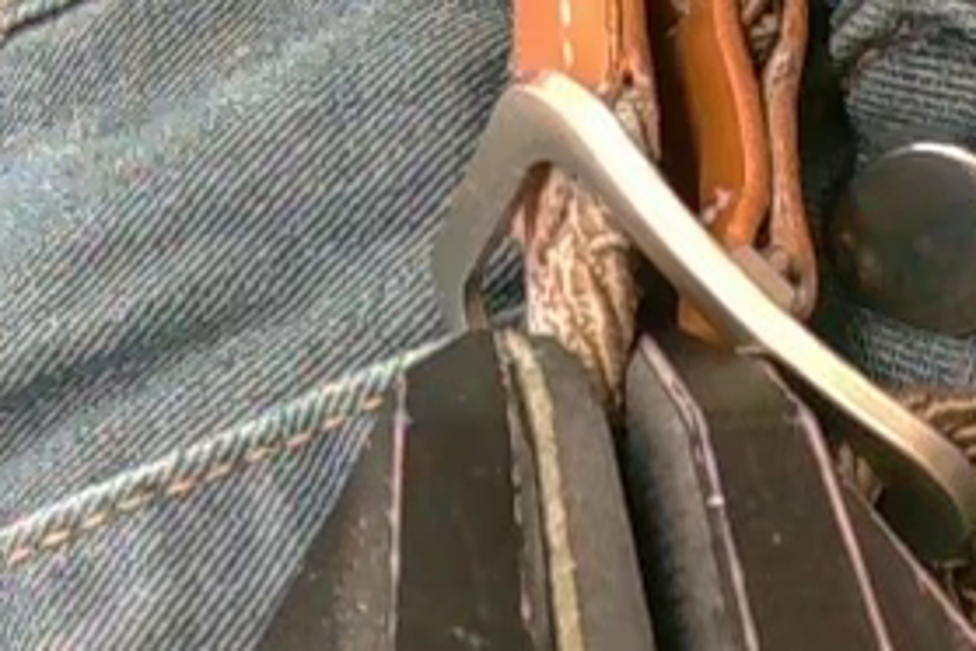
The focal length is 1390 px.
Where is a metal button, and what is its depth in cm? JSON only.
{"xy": [928, 232], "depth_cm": 10.4}
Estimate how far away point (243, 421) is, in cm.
12.6
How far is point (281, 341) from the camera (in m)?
0.128
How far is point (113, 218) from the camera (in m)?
0.139
